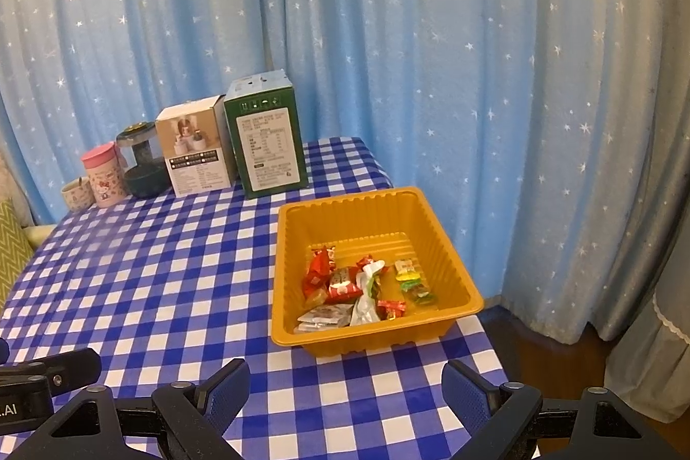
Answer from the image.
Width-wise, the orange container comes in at 21 centimeters.
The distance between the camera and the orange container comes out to 58 centimeters.
